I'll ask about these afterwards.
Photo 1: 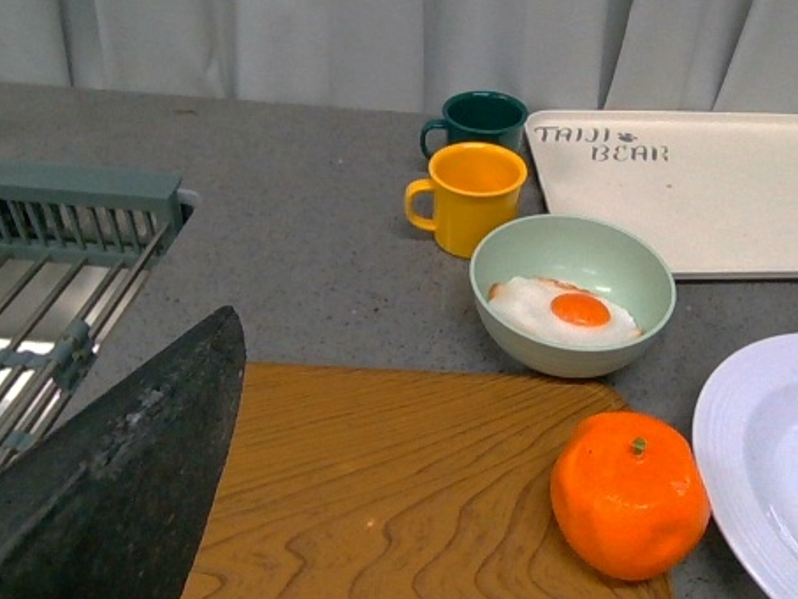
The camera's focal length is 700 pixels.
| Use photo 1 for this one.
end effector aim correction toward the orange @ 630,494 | Right by 6.4 cm / down by 20.5 cm |
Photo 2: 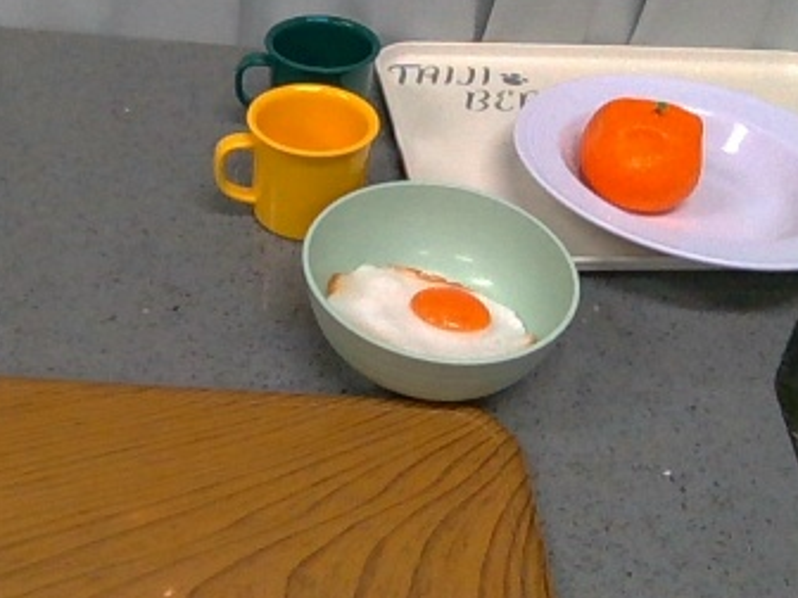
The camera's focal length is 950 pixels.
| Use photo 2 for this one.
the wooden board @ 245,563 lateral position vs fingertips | Left by 2.6 cm |
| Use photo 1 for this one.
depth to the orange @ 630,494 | 31.7 cm |
